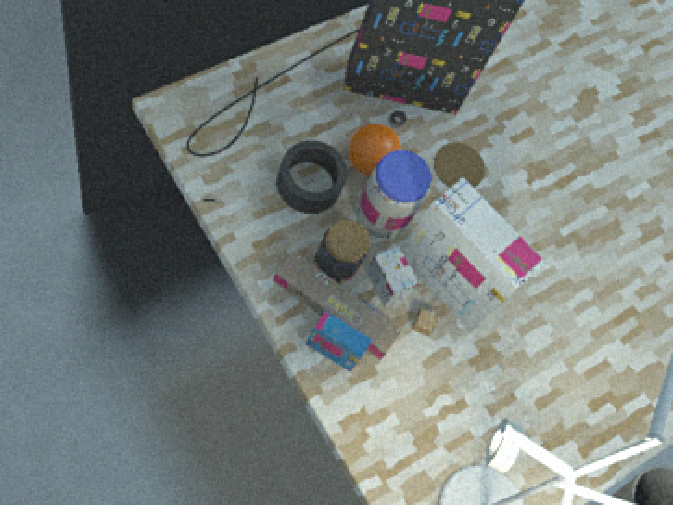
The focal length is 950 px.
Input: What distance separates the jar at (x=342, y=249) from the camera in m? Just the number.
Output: 1.36
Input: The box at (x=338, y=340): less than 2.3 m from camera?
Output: yes
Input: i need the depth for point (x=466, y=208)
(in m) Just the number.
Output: 1.31
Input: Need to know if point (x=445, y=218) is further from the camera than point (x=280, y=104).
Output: no
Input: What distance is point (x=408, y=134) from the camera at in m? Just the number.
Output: 1.57
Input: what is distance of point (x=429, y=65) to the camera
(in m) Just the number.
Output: 1.48
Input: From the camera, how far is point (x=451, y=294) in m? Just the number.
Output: 1.42
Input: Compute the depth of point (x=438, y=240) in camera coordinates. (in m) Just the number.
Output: 1.36
